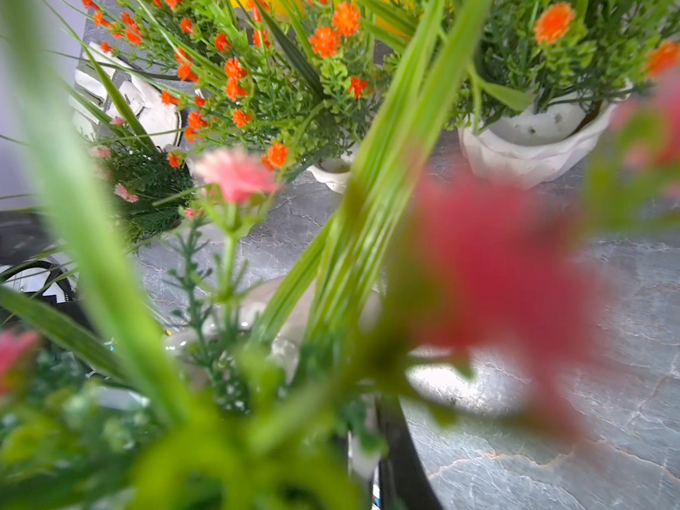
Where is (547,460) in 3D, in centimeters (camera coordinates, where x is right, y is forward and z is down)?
(16.3, 21.6, 15.0)

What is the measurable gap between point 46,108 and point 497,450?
1.012ft

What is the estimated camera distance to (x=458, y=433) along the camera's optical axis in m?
0.244

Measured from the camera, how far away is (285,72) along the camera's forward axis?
12.8cm

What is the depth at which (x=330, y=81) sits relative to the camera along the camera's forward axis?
0.119m

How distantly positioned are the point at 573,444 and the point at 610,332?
0.085 m

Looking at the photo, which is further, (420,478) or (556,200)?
(556,200)

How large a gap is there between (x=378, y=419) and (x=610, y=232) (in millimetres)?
228

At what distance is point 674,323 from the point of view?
0.595 ft

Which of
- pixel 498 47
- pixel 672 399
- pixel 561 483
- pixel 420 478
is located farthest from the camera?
pixel 561 483

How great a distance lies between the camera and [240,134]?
0.138m

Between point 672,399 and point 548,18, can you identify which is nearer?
point 548,18

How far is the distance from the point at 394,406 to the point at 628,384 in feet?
0.740

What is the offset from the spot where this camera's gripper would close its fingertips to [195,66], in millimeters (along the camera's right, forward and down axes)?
(-73, 39, -130)

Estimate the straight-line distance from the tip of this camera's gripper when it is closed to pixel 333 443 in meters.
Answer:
0.024

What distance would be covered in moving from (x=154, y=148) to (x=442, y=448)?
1.117 feet

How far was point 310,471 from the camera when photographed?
0.065m

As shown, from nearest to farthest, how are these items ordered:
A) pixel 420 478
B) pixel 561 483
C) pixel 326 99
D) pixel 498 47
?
pixel 420 478 → pixel 498 47 → pixel 326 99 → pixel 561 483

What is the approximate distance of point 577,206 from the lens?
20.3 centimetres

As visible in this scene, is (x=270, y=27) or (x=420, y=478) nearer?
(x=420, y=478)

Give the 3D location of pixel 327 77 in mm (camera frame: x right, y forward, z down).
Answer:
(-5, 118, -69)

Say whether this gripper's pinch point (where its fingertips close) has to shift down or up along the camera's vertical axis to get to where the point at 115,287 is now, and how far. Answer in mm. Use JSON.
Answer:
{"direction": "up", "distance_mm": 43}

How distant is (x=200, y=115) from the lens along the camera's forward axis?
14.9cm

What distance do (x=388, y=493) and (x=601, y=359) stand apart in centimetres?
22.7

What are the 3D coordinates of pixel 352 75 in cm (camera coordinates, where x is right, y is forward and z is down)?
(0.5, 11.5, -6.9)

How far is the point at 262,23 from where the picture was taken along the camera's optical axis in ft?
0.409

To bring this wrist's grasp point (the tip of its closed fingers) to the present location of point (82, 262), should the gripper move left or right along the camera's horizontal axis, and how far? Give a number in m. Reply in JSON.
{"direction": "left", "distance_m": 0.053}
